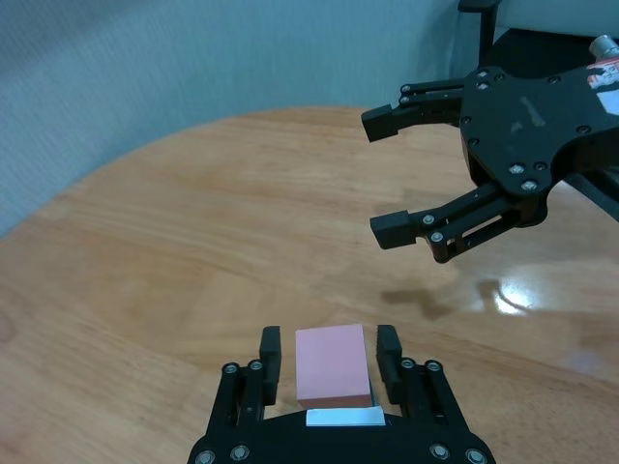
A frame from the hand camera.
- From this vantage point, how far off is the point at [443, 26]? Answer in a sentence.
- In this image, the depth of the point at [443, 26] is roughly 1046 millimeters.
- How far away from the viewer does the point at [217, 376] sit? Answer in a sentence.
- From the lens, the point at [217, 376] is about 256 millimeters away.
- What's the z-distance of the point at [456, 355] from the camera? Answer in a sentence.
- The depth of the point at [456, 355] is 238 millimeters.
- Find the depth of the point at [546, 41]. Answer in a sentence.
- The point at [546, 41] appears at a camera distance of 1013 millimeters.
